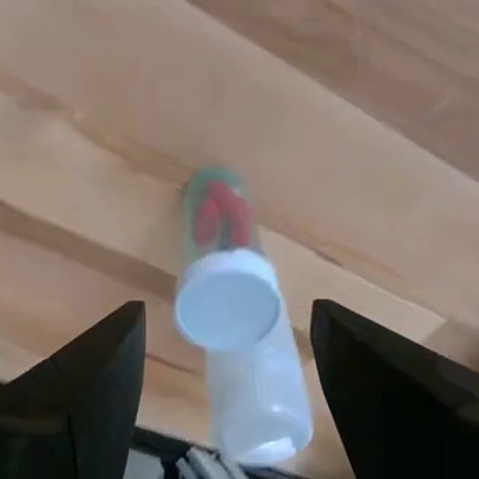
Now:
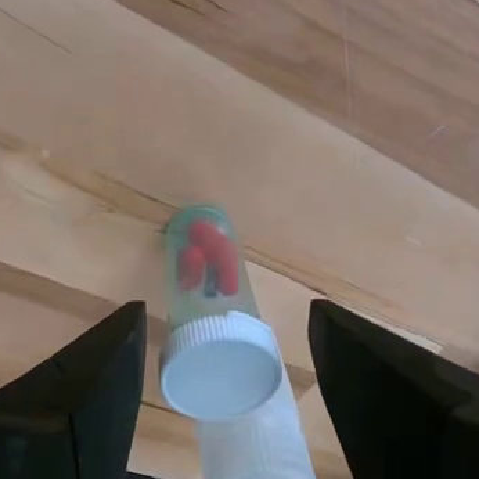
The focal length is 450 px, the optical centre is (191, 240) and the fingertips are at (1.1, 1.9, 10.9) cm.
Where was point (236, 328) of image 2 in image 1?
[243, 263]
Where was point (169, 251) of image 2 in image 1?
[187, 208]
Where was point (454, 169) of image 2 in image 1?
[457, 144]
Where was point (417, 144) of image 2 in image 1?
[421, 118]
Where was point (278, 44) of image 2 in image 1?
[293, 19]
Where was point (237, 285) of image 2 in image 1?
[248, 240]
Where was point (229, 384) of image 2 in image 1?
[235, 312]
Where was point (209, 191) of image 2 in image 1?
[226, 157]
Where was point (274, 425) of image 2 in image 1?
[276, 368]
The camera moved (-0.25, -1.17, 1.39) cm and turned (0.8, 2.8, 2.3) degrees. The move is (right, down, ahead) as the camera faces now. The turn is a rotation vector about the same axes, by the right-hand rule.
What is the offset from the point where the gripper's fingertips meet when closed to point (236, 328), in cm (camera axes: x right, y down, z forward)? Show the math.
In image 1: (243, 263)
Lens distortion: small
Without the rotation = (243, 263) rotated by (-0.8, -2.8, -2.3) degrees = (222, 268)
Disparity in y = 268 - 328 = -60 px
Pixels from centre = 268 - 240 = 28 px
Depth = (focal length * move down - pixels from centre * move ahead) / disparity = (450 * (-1.17) - 28 * 1.39) / (-60) = (-526.5 - 38.92) / (-60) = -565.42 / (-60) = 9.4 cm
Right of the camera = (x - centre x) * depth / focal length = (236 - 191) * 9.4 / 450 = 0.9 cm
Down from the camera = (y - centre y) * depth / focal length = (328 - 240) * 9.4 / 450 = 1.8 cm
From the fingertips = (right, down, depth) - fingertips = (0.9, 1.8, 9.4) - (1.1, 1.9, 10.9) = (-0.2, -0.1, -1.5) cm
Between the fingers? yes
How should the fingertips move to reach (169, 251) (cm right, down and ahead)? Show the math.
In image 1: (187, 208)
Lens distortion: small
Without the rotation = (187, 208) rotated by (-0.8, -2.8, -2.3) degrees = (164, 215)
Disparity in y = 215 - 251 = -36 px
Pixels from centre = 215 - 240 = -25 px
Depth = (focal length * move down - pixels from centre * move ahead) / disparity = (450 * (-1.17) - (-25) * 1.39) / (-36) = (-526.5 - (-34.75)) / (-36) = -491.75 / (-36) = 13.7 cm
Right of the camera = (x - centre x) * depth / focal length = (169 - 191) * 13.7 / 450 = -0.7 cm
Down from the camera = (y - centre y) * depth / focal length = (251 - 240) * 13.7 / 450 = 0.3 cm
From the fingertips = (right, down, depth) - fingertips = (-0.7, 0.3, 13.7) - (1.1, 1.9, 10.9) = (-1.8, -1.6, 2.8) cm
Between the fingers? no
